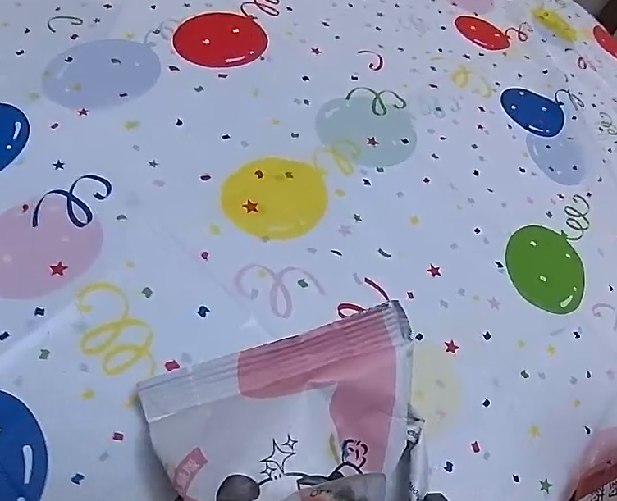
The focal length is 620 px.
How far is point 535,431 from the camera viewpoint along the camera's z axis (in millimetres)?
207

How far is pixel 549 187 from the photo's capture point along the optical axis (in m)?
0.29

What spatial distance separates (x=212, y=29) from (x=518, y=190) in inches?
6.42

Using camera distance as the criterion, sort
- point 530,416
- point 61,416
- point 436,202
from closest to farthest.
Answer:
point 61,416
point 530,416
point 436,202

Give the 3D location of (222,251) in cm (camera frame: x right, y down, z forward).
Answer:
(-2.9, 0.0, 20.8)

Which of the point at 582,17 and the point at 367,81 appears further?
the point at 582,17

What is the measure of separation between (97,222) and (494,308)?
0.15 metres

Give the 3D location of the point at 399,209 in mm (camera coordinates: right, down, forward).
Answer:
(37, -17, 247)

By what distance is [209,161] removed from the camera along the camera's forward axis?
230mm

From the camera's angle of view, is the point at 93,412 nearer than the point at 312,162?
Yes

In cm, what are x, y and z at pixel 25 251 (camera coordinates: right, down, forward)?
(-9.2, -0.2, 18.5)

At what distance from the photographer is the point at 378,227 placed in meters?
0.24

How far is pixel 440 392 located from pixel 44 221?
0.15 meters

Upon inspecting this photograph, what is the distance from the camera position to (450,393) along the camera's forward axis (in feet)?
0.67

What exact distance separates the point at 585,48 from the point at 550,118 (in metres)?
0.13

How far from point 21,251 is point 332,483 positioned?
0.412ft

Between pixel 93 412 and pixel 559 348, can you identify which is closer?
pixel 93 412

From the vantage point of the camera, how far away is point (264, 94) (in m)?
0.26

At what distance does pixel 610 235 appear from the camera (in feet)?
0.95

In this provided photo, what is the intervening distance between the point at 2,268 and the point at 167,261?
0.180 ft

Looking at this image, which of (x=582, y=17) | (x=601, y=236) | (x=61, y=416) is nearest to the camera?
(x=61, y=416)

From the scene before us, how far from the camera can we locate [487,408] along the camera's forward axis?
8.13 inches

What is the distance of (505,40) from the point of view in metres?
0.37
